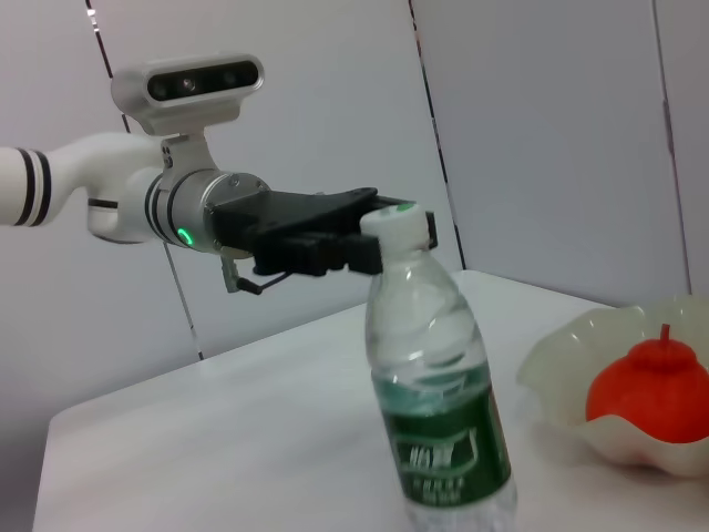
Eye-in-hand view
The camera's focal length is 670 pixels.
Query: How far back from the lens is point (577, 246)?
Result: approx. 0.763 meters
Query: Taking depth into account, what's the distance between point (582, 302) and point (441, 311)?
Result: approx. 0.488 meters
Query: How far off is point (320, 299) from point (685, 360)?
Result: approx. 0.584 meters
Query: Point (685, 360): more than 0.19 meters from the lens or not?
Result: yes
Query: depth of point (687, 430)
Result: approx. 0.417 meters
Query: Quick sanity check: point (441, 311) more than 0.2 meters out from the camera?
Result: yes
